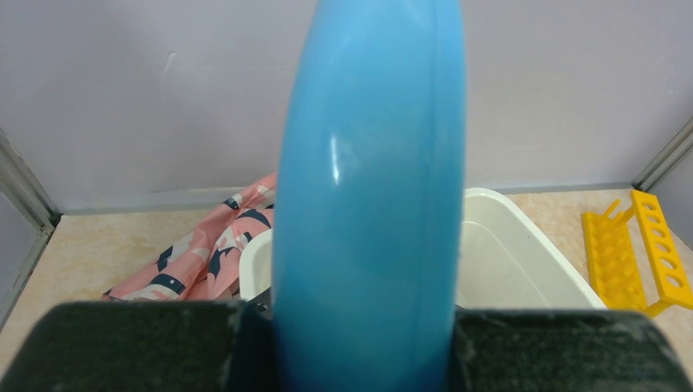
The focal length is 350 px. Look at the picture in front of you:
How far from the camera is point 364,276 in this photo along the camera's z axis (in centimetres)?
6.4

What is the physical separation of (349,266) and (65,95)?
56.7 cm

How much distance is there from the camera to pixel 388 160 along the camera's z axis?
0.208 feet

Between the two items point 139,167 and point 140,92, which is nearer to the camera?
point 140,92

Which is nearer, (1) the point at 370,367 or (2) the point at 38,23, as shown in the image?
(1) the point at 370,367

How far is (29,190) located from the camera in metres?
0.535

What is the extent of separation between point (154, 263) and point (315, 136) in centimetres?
49.9

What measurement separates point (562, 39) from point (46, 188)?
830 millimetres

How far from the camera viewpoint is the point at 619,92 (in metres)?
0.611

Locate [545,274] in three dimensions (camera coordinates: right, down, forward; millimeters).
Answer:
(216, 88, 391)

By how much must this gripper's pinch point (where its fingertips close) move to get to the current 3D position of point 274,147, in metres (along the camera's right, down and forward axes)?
(-0.127, -0.099, 0.429)

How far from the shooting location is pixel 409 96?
6.4 centimetres

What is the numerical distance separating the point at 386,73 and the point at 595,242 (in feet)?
2.359

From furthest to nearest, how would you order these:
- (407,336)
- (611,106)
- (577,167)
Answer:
(577,167) > (611,106) > (407,336)

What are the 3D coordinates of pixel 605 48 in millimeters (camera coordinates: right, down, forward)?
(393, -230, 543)

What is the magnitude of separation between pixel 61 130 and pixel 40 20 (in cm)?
15.5

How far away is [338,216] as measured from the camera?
0.065 meters

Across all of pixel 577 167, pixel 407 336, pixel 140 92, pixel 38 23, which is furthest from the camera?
pixel 577 167

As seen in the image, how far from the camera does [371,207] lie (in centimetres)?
6.3

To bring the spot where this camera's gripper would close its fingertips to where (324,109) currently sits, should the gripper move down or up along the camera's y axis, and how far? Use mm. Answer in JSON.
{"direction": "up", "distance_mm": 36}

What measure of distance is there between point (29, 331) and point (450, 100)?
2.83 inches

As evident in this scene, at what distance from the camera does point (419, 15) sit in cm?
6.9

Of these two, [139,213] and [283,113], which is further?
[139,213]

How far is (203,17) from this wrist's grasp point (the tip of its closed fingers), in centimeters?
40.5

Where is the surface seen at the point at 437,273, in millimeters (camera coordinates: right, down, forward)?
(15, 14, 64)

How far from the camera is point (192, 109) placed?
50.7cm

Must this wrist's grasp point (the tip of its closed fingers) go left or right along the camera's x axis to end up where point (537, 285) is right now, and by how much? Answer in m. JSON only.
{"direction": "right", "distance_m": 0.048}
